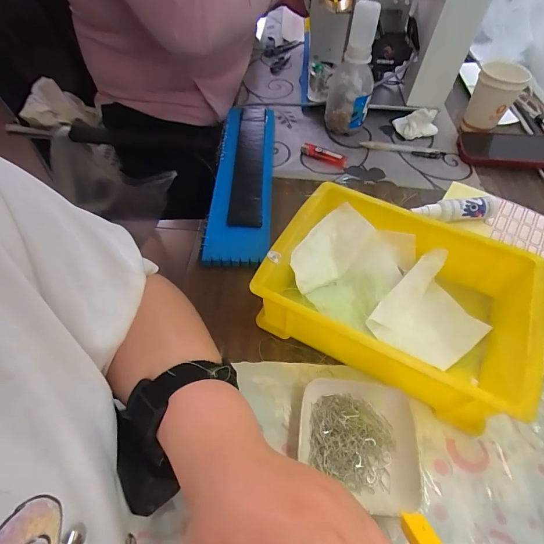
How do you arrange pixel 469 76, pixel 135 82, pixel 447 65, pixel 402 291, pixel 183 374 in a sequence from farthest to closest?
pixel 469 76
pixel 135 82
pixel 447 65
pixel 402 291
pixel 183 374

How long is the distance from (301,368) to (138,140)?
0.561m

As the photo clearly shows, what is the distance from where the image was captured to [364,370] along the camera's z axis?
324 millimetres

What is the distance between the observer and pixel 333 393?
311 mm

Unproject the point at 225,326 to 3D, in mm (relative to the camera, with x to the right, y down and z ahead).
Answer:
(-49, 58, 358)

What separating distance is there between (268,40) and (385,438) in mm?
863

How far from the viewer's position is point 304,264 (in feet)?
1.219

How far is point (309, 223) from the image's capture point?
37.3 cm

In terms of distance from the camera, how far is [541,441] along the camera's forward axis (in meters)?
0.298

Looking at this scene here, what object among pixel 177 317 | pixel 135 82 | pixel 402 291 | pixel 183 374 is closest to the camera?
pixel 183 374

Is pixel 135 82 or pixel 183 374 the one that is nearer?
pixel 183 374

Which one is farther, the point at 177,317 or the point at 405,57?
the point at 405,57

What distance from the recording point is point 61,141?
2.162 feet

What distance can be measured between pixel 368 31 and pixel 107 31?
41.5cm

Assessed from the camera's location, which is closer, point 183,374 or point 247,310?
point 183,374

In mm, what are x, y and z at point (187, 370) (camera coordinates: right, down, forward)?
(-62, 72, 247)

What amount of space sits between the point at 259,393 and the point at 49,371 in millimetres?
183

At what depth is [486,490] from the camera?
279 millimetres

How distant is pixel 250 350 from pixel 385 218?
0.683 feet

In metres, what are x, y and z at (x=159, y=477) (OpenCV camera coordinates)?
(-0.079, 0.144, 0.238)

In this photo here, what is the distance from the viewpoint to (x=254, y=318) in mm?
361

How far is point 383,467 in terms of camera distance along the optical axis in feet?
0.928

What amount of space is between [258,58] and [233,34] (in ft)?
0.666
